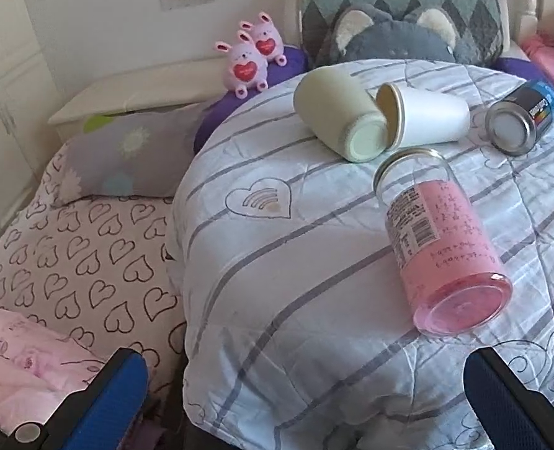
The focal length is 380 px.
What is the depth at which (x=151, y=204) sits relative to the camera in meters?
1.122

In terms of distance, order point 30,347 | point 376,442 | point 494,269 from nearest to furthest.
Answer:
point 494,269 → point 376,442 → point 30,347

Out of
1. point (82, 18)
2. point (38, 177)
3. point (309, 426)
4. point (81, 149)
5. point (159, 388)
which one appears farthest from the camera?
point (38, 177)

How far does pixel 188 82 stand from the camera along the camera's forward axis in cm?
136.0

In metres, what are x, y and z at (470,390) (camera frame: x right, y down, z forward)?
(0.057, 0.049, 0.096)

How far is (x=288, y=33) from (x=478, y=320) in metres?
1.176

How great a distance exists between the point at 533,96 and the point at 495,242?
0.674 ft

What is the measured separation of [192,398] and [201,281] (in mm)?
127

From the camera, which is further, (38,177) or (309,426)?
(38,177)

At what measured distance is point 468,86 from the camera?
1.636 feet

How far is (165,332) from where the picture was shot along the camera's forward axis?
78.6 centimetres

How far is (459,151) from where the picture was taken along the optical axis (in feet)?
1.245

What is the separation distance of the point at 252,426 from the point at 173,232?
26.7 centimetres

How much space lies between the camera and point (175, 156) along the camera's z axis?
1.096m

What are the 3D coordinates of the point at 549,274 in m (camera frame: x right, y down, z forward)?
(0.212, 0.037, 0.243)

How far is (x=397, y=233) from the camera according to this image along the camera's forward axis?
248mm

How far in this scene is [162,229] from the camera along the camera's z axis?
1031 millimetres

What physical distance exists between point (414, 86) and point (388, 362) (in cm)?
42.7

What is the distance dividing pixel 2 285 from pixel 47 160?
3.495 ft

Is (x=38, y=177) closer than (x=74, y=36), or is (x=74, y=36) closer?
(x=74, y=36)

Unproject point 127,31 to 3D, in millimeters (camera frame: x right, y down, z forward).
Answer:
(-698, -893, 1509)

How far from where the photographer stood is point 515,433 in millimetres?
68

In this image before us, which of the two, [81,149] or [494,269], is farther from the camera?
[81,149]
